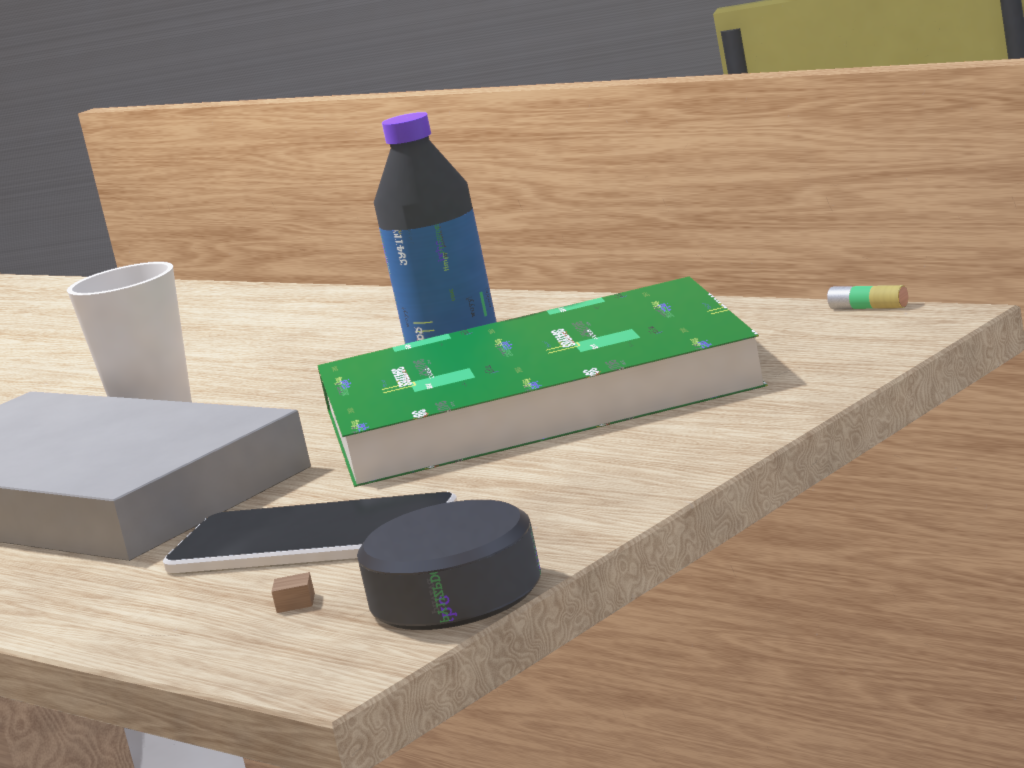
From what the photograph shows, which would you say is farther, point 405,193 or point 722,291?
point 722,291

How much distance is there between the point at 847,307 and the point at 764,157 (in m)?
0.33

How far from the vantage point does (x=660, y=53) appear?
11.876 ft

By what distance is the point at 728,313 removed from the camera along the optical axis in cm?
138.0

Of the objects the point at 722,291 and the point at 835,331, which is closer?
the point at 835,331

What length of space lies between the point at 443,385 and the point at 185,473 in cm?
16.5

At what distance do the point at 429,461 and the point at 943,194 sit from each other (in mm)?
527

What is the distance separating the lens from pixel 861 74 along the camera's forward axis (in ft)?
5.46

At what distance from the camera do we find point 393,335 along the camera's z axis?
1.62m

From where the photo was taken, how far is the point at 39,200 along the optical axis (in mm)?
3965

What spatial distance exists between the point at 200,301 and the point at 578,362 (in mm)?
583

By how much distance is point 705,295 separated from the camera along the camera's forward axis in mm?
1431

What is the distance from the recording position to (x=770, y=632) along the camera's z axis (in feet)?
6.29

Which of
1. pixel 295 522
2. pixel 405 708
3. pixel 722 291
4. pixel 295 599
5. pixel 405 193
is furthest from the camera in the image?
pixel 722 291

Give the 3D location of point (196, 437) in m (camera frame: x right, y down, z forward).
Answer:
(-0.184, 0.031, 1.335)

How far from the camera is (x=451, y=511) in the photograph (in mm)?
1125

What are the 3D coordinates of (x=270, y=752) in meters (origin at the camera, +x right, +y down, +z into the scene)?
(-0.109, 0.166, 1.035)
